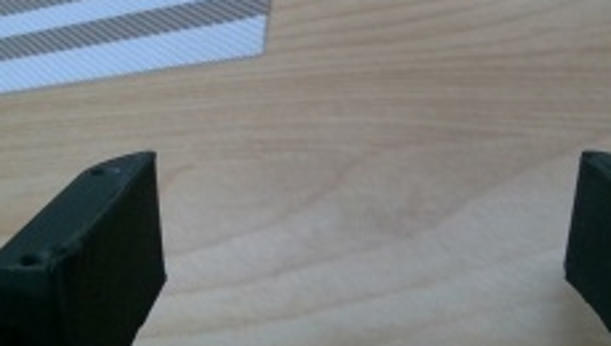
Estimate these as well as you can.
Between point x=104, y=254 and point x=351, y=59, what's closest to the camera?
point x=104, y=254
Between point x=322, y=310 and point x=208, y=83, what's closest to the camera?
point x=322, y=310
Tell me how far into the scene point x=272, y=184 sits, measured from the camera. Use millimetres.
roughly 153mm
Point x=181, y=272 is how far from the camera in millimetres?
roughly 151mm
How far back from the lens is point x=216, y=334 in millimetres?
roughly 141mm
